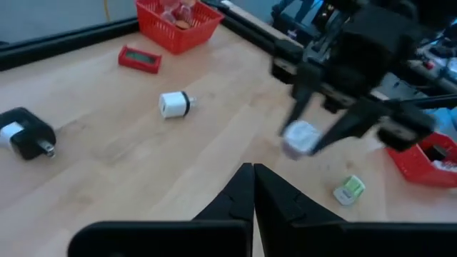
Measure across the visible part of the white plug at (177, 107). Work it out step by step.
Physical span ≈ 3.3 cm
Edge pixels: (176, 92), (178, 116)
Apparent span = √((178 - 176)² + (116 - 92)²) = 24 px
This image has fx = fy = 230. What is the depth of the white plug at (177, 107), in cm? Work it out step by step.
Depth = focal length · physical span / apparent span = 230 · 3.3 / 24 = 31.6 cm
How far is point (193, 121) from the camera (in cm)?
33.8
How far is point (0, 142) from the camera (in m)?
0.223
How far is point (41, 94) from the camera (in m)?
0.277
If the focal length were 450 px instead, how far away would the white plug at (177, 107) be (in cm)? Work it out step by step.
Depth = focal length · physical span / apparent span = 450 · 3.3 / 24 = 61.9 cm
